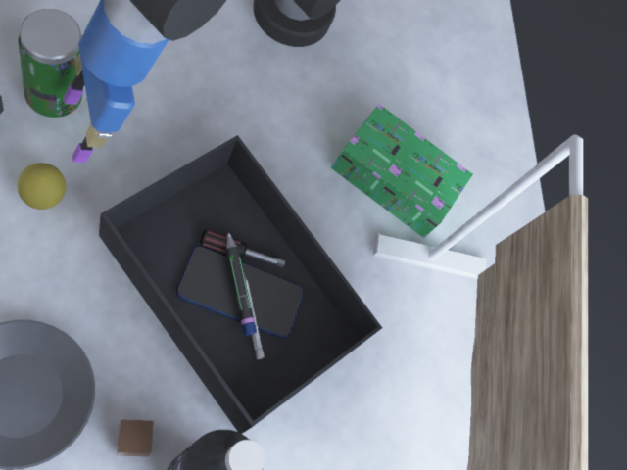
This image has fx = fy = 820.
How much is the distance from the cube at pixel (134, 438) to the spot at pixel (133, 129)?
About 0.402 metres
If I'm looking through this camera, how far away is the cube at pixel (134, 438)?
About 0.905 metres
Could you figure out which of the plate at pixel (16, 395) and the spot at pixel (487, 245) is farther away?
The spot at pixel (487, 245)
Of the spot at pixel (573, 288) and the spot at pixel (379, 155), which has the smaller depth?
The spot at pixel (573, 288)
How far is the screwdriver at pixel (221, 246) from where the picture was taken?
About 1.026 metres
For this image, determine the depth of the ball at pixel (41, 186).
About 0.956 metres
